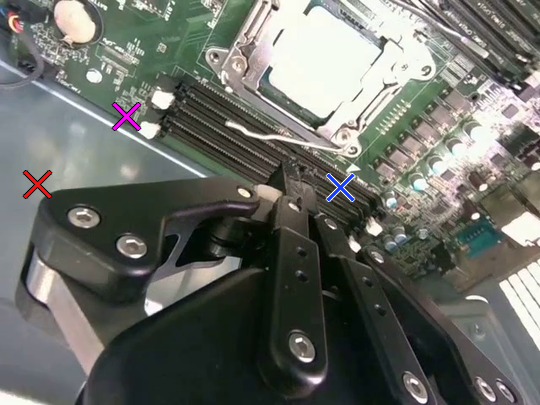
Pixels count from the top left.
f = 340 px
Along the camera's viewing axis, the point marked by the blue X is 213 mm out.
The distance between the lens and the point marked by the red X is 168 mm.
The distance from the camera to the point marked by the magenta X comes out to 197 mm.
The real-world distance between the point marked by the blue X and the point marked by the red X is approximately 169 mm.
